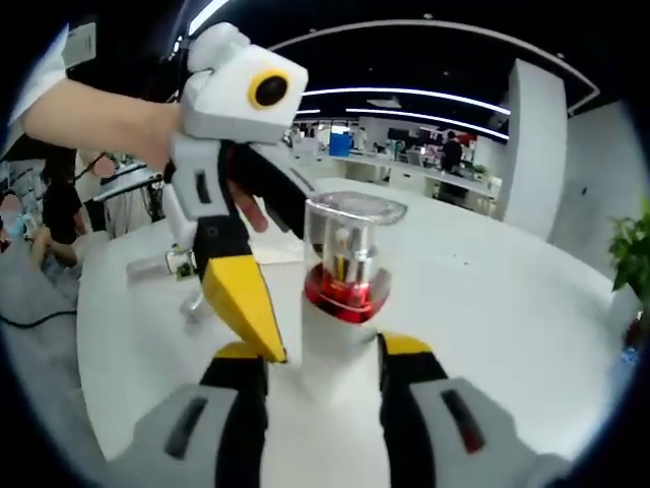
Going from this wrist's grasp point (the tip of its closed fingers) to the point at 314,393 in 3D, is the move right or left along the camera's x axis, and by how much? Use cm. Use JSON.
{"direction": "left", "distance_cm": 1.9}

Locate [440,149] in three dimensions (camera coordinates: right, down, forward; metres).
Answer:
(2.524, -2.001, 3.781)

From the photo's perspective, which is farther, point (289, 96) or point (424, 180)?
point (424, 180)

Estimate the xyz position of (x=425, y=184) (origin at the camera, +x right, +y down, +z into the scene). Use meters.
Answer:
(1.064, -0.608, 1.990)

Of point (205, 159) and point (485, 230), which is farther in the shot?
point (485, 230)

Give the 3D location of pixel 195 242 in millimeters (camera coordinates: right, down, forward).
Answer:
(-57, 0, 83)

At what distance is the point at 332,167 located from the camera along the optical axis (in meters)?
2.628

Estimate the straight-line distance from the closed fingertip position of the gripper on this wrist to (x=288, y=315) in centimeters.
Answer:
12.8

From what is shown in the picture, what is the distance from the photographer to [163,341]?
17.1 cm

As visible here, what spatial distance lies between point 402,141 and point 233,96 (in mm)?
5129

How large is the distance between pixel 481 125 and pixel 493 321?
603.3cm

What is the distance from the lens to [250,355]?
3.24 inches

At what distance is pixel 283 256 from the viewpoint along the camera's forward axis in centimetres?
36.0

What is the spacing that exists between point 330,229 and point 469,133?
601.6 centimetres

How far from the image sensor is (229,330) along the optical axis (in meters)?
0.208

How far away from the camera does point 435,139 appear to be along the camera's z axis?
12.401ft

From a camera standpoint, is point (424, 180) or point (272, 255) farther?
point (424, 180)

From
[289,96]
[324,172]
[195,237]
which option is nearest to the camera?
[195,237]

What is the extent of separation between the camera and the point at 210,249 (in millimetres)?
77

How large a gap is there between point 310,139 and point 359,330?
3187mm

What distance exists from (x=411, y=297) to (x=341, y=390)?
19.1 centimetres

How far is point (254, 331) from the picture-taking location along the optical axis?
74 millimetres

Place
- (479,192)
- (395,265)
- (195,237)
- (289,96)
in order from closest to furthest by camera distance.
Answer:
1. (195,237)
2. (289,96)
3. (395,265)
4. (479,192)

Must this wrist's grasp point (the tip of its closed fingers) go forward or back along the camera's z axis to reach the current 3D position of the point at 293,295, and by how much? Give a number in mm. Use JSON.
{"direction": "forward", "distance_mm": 146}

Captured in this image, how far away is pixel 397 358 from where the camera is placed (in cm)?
7.8

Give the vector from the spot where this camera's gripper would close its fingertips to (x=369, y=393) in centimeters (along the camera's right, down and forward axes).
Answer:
(3.0, 8.1, 2.5)

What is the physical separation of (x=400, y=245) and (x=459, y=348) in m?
0.262
